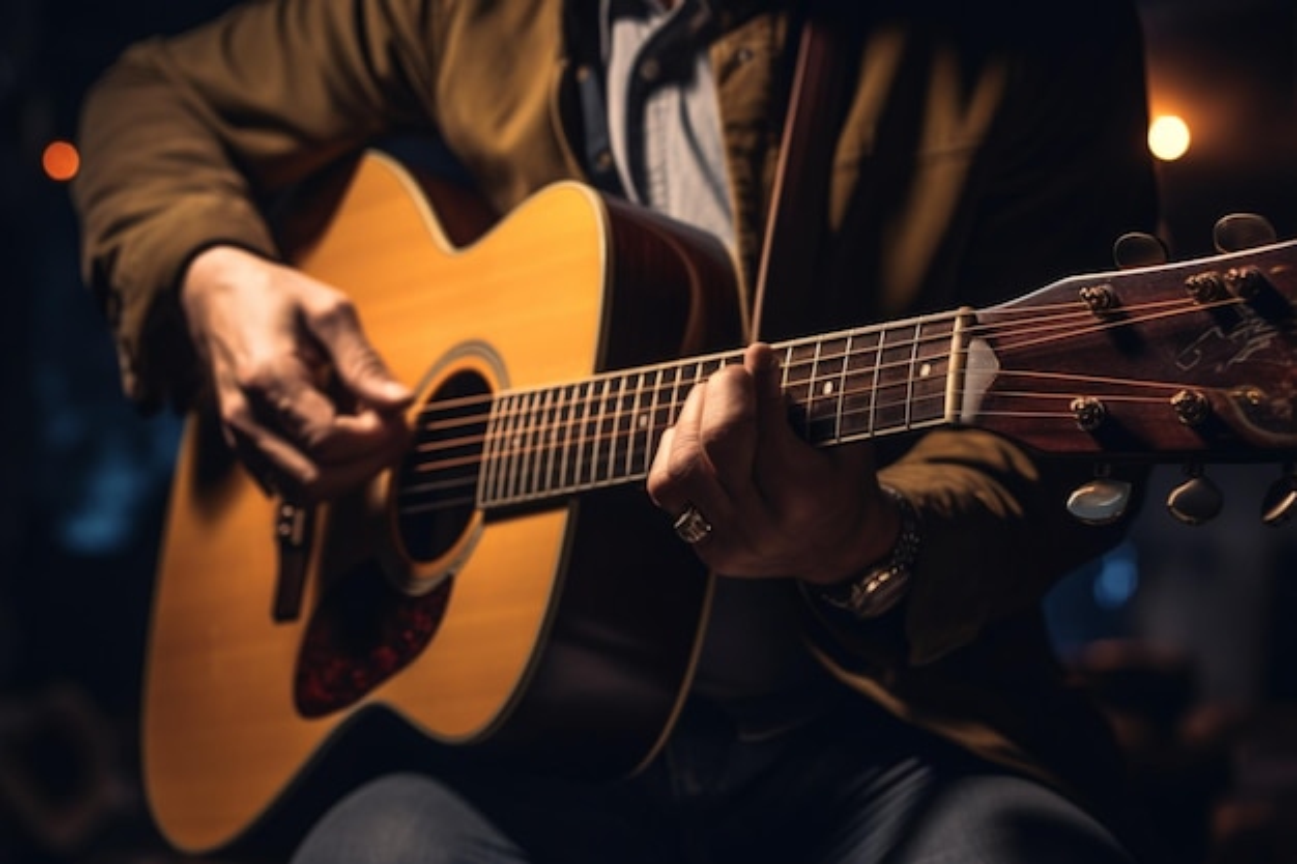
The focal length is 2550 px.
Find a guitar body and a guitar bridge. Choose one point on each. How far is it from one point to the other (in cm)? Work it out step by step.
Guitar body: at (448, 585), depth ≈ 192.8 cm
Guitar bridge: at (293, 558), depth ≈ 210.0 cm
Difference across the image ≈ 14.2 cm
Depth difference = 210.0 − 192.8 = 17.2 cm
Distance = √(difference across the image² + depth difference²) = √(14.2² + 17.2²) = 22.3 cm
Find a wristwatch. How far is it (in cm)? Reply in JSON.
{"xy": [879, 574], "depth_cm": 173.0}
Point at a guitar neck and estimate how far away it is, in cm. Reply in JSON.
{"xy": [655, 400], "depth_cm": 178.2}
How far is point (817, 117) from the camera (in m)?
1.87
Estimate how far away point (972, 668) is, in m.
1.84
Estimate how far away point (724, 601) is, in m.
1.89
